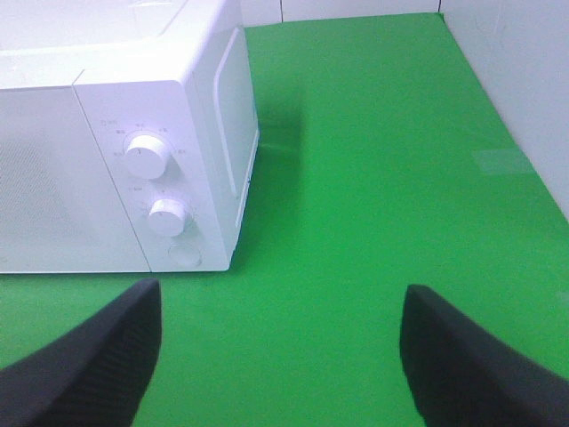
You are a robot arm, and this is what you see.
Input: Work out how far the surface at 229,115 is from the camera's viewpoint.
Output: ~502mm.
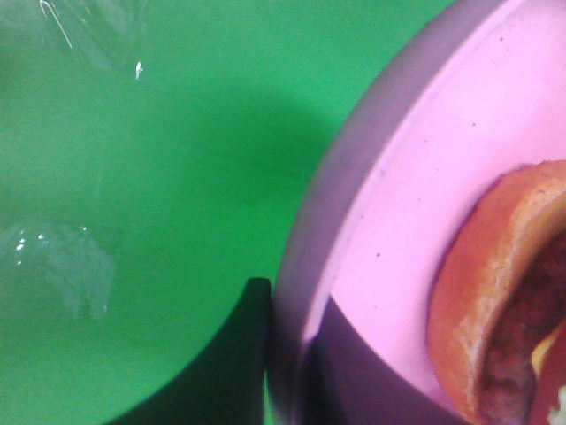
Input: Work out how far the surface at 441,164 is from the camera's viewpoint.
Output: ~134mm.
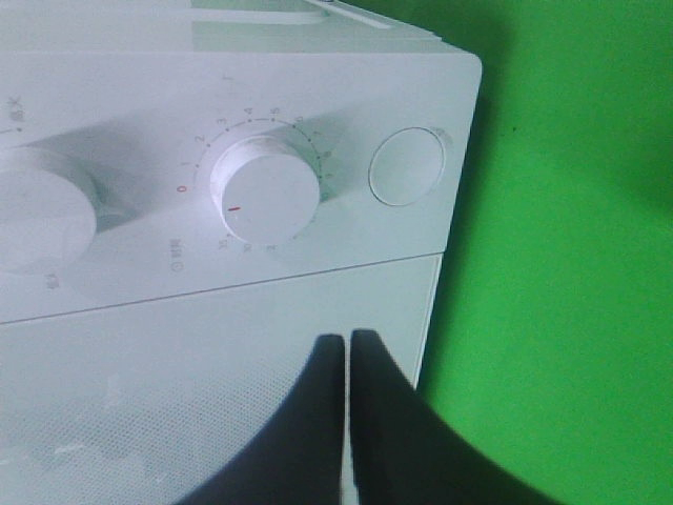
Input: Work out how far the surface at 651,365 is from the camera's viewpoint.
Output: ~174mm.
